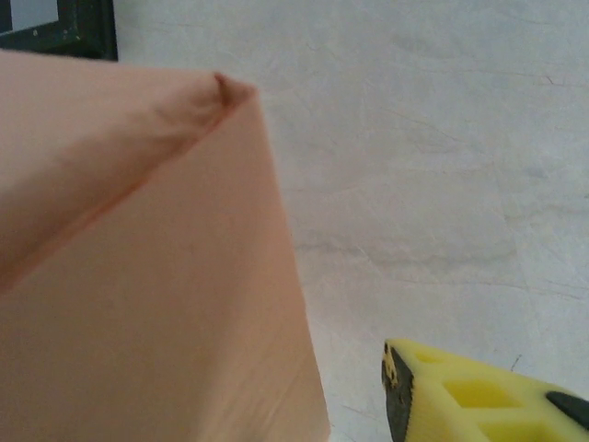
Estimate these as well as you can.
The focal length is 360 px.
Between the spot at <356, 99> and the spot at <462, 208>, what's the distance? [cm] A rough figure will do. approx 11 centimeters
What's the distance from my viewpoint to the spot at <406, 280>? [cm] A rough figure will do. Approximately 25 centimeters.
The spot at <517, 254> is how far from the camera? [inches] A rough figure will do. Around 9 inches.
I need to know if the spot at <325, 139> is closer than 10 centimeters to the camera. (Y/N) N
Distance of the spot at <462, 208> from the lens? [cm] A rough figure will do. Looks like 24 centimeters.
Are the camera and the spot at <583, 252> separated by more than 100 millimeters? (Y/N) Y
